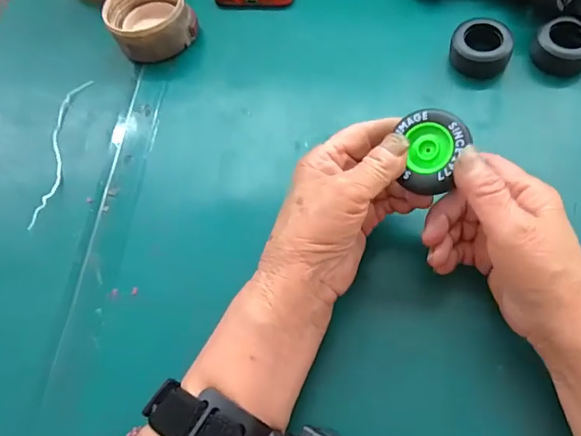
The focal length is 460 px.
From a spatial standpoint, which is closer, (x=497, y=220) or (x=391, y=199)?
(x=497, y=220)

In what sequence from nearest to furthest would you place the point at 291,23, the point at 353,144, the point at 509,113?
the point at 353,144, the point at 509,113, the point at 291,23

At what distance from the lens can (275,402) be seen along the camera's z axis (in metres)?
0.244

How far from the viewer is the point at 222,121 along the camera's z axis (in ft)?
1.258

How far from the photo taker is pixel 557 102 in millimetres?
340

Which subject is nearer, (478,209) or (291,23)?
(478,209)

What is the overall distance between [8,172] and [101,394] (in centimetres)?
18.4

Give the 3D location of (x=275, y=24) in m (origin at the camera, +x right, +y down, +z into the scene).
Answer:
(-0.012, -0.178, 0.424)

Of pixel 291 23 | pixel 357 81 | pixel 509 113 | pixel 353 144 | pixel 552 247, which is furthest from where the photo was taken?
pixel 291 23

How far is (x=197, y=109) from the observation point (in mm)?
393

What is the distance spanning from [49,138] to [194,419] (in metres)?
0.278

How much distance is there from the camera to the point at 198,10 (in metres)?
0.446

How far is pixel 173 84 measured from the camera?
1.357 feet

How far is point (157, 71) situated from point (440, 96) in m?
0.247

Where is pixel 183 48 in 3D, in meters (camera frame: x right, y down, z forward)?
(-0.092, -0.150, 0.418)

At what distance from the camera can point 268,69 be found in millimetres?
402

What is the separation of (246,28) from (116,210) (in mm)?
200

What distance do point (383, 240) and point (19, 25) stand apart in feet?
1.241

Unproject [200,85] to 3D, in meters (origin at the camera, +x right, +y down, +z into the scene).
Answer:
(-0.075, -0.114, 0.407)

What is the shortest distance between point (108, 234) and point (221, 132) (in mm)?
113

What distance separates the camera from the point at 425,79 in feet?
1.208

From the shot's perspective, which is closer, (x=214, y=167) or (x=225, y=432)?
(x=225, y=432)

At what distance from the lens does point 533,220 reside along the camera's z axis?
220mm
